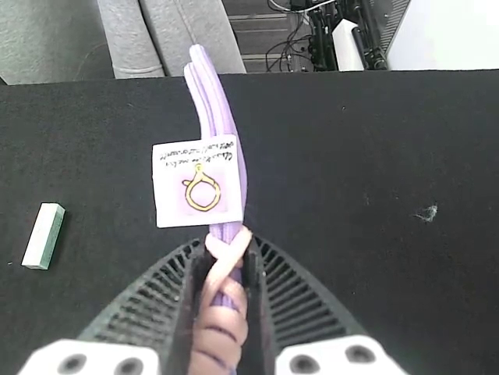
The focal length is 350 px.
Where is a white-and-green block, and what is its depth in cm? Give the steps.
Position in the image: (43, 234)
Edge pixels: (34, 268), (54, 202)
Size in pixels = sqrt((54 - 34)^2 + (268 - 202)^2) = 69 px
Physical size ≈ 6.3 cm
Distance from the camera = focal length * physical size / size in pixels = 350 * 6.3 / 69 = 32.0 cm
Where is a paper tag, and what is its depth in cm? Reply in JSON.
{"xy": [196, 179], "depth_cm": 13.1}
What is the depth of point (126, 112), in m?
0.399
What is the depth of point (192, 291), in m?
0.114
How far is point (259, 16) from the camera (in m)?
1.391
